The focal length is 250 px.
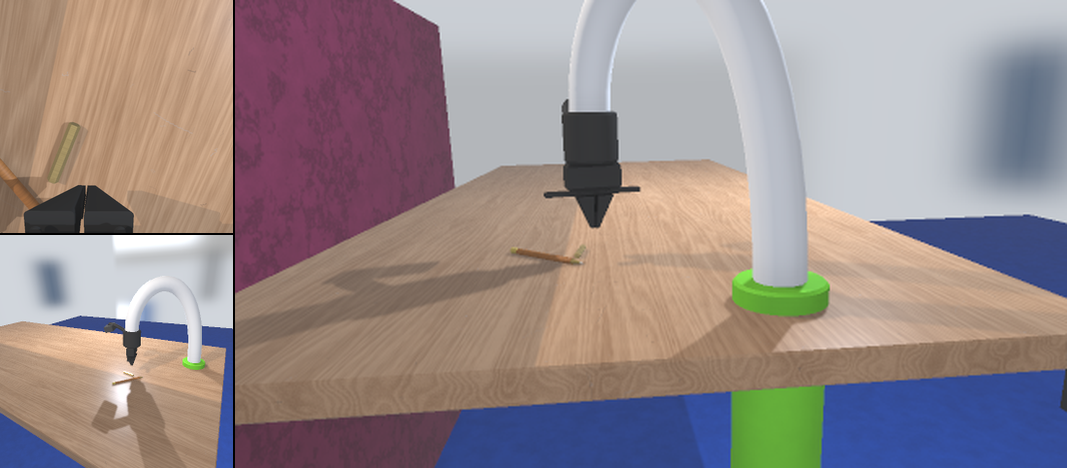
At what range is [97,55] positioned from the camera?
16.6cm

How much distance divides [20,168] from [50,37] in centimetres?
9.6

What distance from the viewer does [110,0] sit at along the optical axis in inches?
6.21

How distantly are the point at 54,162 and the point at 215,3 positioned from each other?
0.493 feet

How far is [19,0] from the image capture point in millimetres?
155

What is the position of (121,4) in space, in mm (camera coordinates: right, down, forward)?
(3, -71, 159)

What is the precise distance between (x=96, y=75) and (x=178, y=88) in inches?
2.25

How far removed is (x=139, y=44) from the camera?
16.6 cm

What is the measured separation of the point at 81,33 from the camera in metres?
0.16

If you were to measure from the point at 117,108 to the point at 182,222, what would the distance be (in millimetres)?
108

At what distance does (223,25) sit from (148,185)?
124 mm

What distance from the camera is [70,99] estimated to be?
17.3 centimetres

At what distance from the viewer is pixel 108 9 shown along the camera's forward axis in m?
0.16

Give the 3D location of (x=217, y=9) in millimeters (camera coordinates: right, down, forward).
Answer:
(64, -68, 162)

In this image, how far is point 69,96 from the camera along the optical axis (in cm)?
17.2

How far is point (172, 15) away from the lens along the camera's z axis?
162mm

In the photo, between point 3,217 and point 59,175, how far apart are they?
2.40 inches

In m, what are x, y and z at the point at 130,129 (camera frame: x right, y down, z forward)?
(0.010, 0.009, 0.180)
